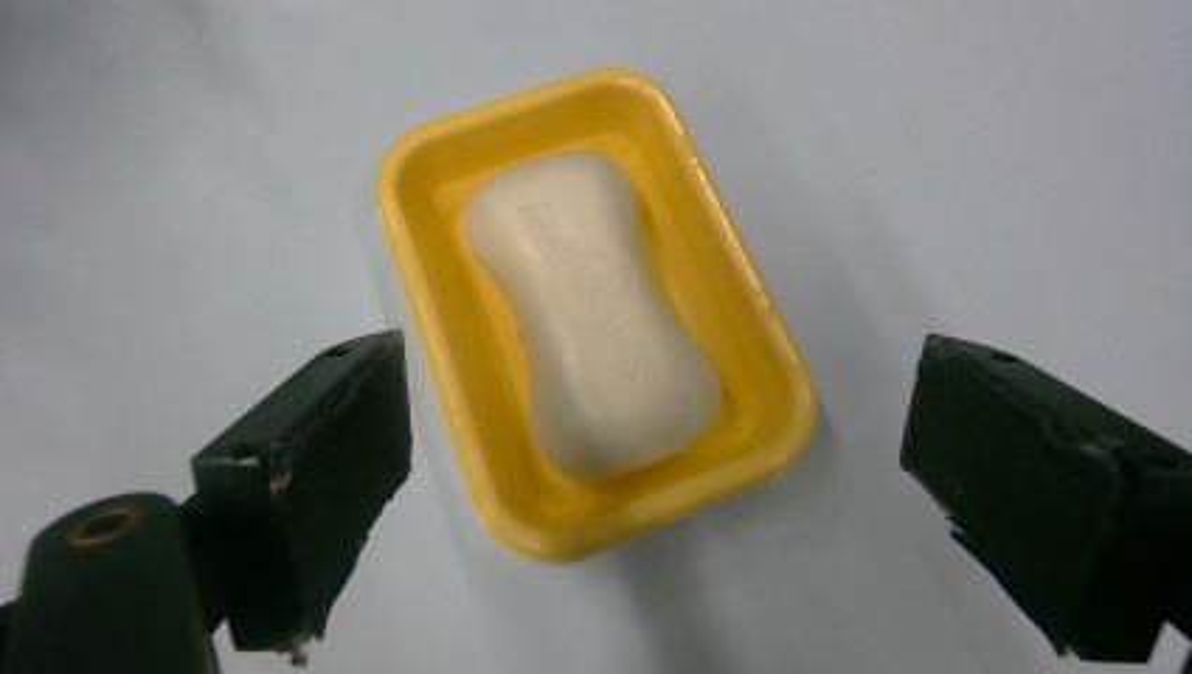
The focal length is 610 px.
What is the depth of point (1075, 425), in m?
0.066
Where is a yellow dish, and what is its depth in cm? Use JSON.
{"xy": [558, 515], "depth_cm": 15.8}
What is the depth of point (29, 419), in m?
0.190
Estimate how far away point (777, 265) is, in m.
0.210
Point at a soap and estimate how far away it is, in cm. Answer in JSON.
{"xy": [622, 372], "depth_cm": 15.4}
